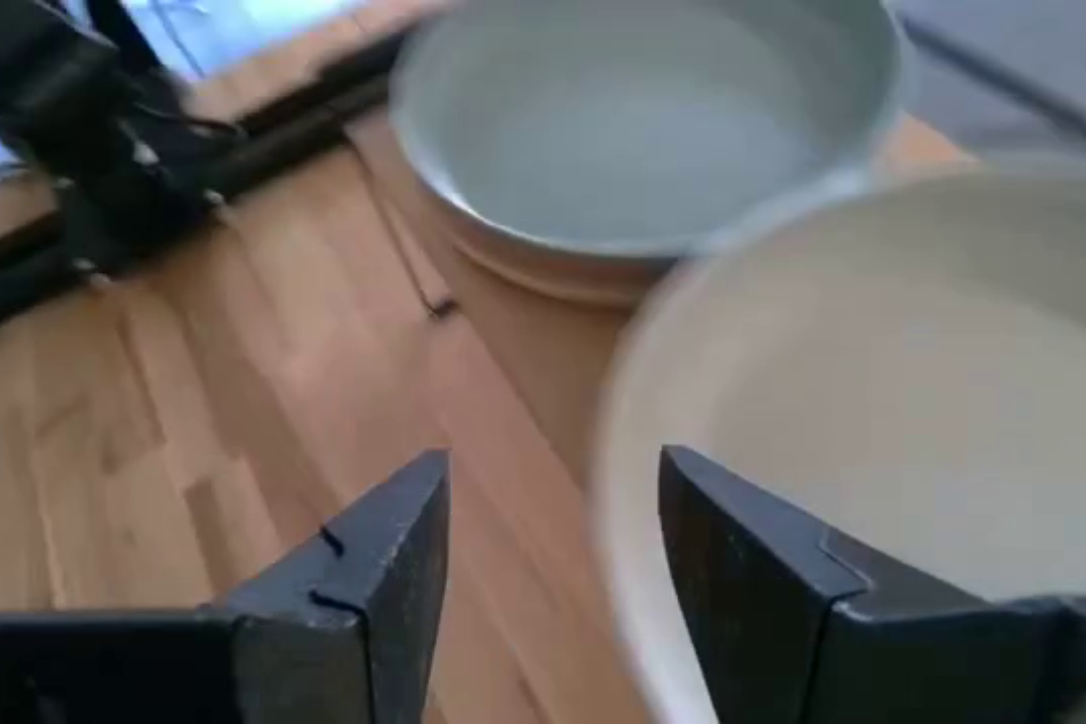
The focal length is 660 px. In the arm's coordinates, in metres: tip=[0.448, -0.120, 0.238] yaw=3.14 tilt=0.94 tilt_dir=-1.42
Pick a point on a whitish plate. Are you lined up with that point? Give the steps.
Whitish plate: at (906, 403)
Spot straight below the gripper: (619, 669)
Gap right in the image ≈ 0.088 m
Gap up in the image ≈ 0.041 m
Image right, in the arm's axes = (cos(yaw), sin(yaw)) = (cos(3.14), sin(3.14)) = (-1.000, 0.002)
Image up, in the arm's axes = (-sin(yaw), cos(yaw)) = (-0.002, -1.000)
Move = gap right · image right + gap up · image up = 0.088 · (-1.000, 0.002) + 0.041 · (-0.002, -1.000) = (-0.088, -0.041) m
Goal = tip + move = (0.448, -0.120) + (-0.088, -0.041) = (0.360, -0.161) m
Distance to move = √((-0.088)² + (-0.041)²) = 0.097 m
Lined up (within 0.02 m)? 0.097 ≥ 0.02, so no
